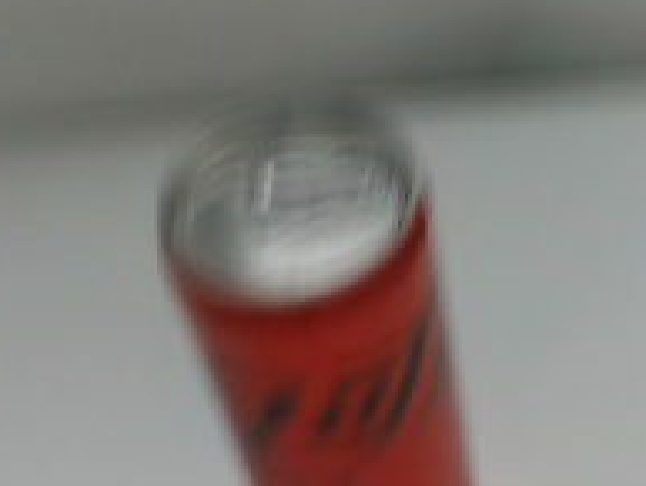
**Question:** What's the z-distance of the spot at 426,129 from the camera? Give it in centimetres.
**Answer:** 53.8 centimetres

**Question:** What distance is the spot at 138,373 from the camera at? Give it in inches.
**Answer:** 18.8 inches

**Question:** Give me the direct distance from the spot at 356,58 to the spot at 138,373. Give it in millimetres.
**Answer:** 158 millimetres

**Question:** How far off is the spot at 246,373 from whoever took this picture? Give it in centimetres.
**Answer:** 31.2 centimetres

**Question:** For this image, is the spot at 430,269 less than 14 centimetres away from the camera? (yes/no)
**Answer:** No

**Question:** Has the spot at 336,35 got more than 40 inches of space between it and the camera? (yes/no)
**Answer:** No

